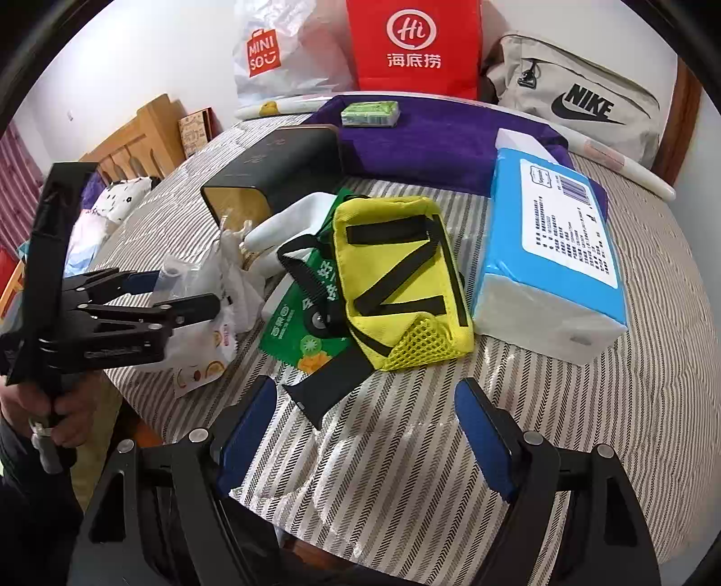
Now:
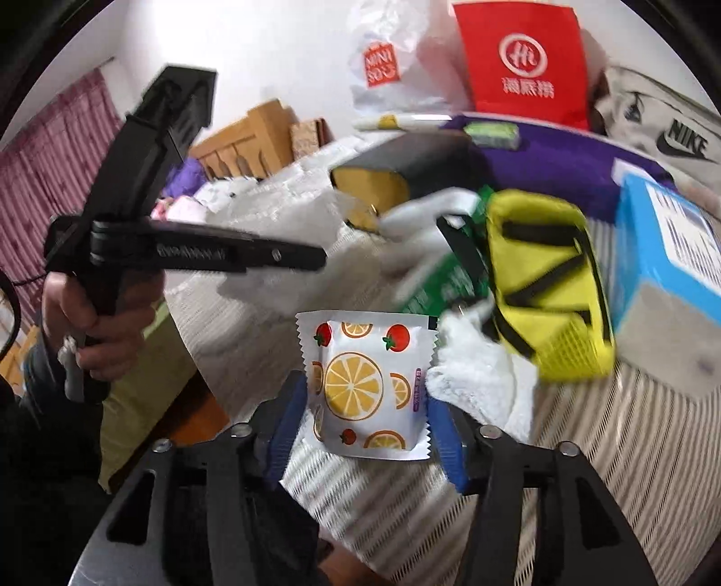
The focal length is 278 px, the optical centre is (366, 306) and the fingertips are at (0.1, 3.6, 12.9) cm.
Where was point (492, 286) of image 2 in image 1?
[341, 295]
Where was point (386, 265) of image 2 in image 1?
[257, 277]
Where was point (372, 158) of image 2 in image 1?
[239, 170]
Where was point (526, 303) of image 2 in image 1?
[376, 306]
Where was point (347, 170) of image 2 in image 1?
[215, 188]
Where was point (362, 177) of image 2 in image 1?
[229, 192]
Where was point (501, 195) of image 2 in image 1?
[347, 202]
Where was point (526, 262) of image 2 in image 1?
[376, 264]
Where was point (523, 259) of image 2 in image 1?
[373, 261]
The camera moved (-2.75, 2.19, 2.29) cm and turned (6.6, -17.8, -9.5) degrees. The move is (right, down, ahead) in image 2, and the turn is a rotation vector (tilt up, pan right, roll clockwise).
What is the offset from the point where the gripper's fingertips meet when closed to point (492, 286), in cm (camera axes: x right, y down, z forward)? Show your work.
In image 1: (341, 295)
Lens distortion: too large to triangulate
Depth by eye: about 12.5 cm
Right of the camera: about 6.1 cm
Down from the camera: about -1.0 cm
Offset = (right, down, depth) - fingertips = (6.1, -1.0, 12.5) - (0.1, 3.6, 12.9) = (6.0, -4.6, -0.4) cm
Between the fingers? no
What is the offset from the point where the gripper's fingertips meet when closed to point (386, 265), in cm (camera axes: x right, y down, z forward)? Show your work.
In image 1: (257, 277)
Lens distortion: too large to triangulate
Depth by eye: about 18.8 cm
Right of the camera = (x - centre x) * depth / focal length = (386 - 366) * 18.8 / 278 = 1.4 cm
Down from the camera = (y - centre y) * depth / focal length = (265 - 306) * 18.8 / 278 = -2.8 cm
Offset = (right, down, depth) - fingertips = (1.4, -2.8, 18.8) - (0.1, 3.6, 12.9) = (1.3, -6.4, 5.9) cm
Between the fingers? no
